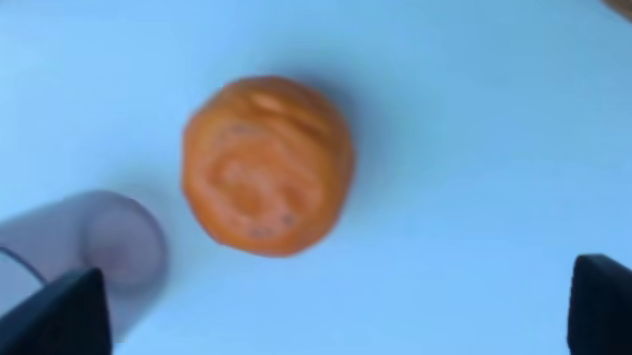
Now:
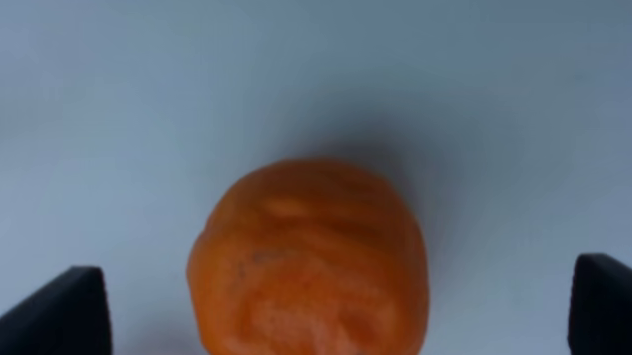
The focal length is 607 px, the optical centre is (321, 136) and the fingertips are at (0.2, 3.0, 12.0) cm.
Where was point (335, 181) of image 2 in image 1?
[307, 97]
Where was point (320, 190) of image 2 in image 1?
[294, 99]
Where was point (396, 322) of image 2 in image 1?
[319, 202]
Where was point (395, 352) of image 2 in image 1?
[313, 223]
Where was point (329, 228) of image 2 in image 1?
[293, 125]
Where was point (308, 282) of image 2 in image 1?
[268, 157]
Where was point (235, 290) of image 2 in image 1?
[215, 148]
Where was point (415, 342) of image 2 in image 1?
[329, 223]
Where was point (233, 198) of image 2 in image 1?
[231, 88]
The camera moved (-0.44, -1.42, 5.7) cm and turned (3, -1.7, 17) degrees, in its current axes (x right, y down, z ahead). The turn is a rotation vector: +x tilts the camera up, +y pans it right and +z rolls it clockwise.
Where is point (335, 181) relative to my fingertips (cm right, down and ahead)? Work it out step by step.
Same point in image 1: (307, 97)
Lens distortion: small
With the camera's turn undone = (307, 97) rotated by (-3, 1.7, -17) degrees = (319, 132)
Parallax in y = 132 - 181 = -49 px
Pixels from centre = 132 - 136 = -4 px
Depth = (focal length * move down - pixels from centre * move ahead) / parallax = (607 * (-1.42) - (-4) * 5.7) / (-49) = (-861.94 - (-22.8)) / (-49) = -839.14 / (-49) = 17.1 cm
Right of the camera = (x - centre x) * depth / focal length = (335 - 321) * 17.1 / 607 = 0.4 cm
Down from the camera = (y - centre y) * depth / focal length = (181 - 136) * 17.1 / 607 = 1.3 cm
Offset = (right, down, depth) - fingertips = (0.4, 1.3, 17.1) - (0.2, 3.0, 12.0) = (0.2, -1.7, 5.1) cm
Between the fingers? no
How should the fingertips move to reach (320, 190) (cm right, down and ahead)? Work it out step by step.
Same point in image 1: (294, 99)
Lens distortion: small
With the camera's turn undone = (294, 99) rotated by (-3, 1.7, -17) degrees = (307, 137)
Parallax in y = 137 - 190 = -53 px
Pixels from centre = 137 - 136 = 1 px
Depth = (focal length * move down - pixels from centre * move ahead) / parallax = (607 * (-1.42) - 1 * 5.7) / (-53) = (-861.94 - 5.7) / (-53) = -867.64 / (-53) = 16.4 cm
Right of the camera = (x - centre x) * depth / focal length = (320 - 321) * 16.4 / 607 = 0.0 cm
Down from the camera = (y - centre y) * depth / focal length = (190 - 136) * 16.4 / 607 = 1.5 cm
Offset = (right, down, depth) - fingertips = (0.0, 1.5, 16.4) - (0.2, 3.0, 12.0) = (-0.2, -1.5, 4.4) cm
Between the fingers? no
